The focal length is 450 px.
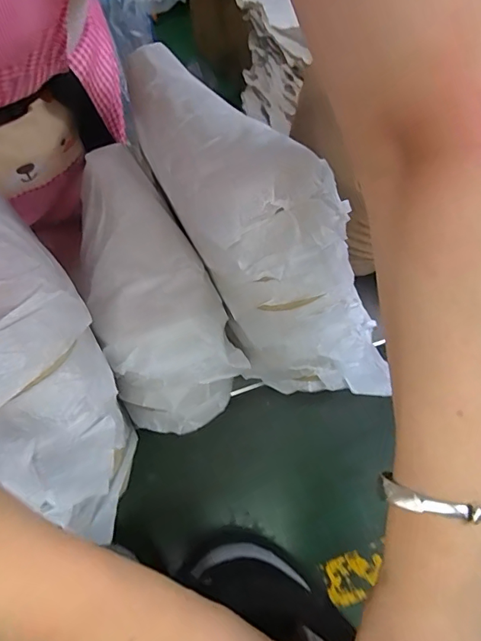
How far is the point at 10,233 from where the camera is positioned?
0.992 feet

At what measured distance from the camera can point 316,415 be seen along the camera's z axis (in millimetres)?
463

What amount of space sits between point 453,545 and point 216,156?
9.84 inches

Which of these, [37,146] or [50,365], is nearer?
[50,365]

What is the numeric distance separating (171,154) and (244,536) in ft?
0.98

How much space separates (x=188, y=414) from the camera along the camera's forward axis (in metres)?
0.34

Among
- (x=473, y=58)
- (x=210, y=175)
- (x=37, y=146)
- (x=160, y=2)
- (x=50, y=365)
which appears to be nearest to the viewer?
(x=473, y=58)

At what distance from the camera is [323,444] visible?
454mm

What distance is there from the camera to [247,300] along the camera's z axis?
0.32 m

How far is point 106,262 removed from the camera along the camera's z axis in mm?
354

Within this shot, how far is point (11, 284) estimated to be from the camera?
27.7cm

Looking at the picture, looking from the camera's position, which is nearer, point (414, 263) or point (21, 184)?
point (414, 263)

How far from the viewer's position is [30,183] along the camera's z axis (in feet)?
1.30

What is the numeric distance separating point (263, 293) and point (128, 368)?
0.11 meters

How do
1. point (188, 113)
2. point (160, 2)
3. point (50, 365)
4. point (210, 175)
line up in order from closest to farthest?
1. point (50, 365)
2. point (210, 175)
3. point (188, 113)
4. point (160, 2)

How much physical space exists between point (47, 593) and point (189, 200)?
23.4 centimetres

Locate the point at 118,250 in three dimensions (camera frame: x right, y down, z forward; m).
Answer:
(-0.094, -0.054, 0.348)

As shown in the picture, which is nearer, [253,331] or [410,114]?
[410,114]

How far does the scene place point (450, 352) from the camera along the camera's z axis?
191 mm

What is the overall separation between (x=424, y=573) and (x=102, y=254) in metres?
0.30

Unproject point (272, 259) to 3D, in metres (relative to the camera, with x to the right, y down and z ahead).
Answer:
(0.021, -0.039, 0.286)

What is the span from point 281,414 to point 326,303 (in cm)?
20.5

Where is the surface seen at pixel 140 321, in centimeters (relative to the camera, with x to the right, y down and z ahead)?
(-7.0, 0.1, 31.5)
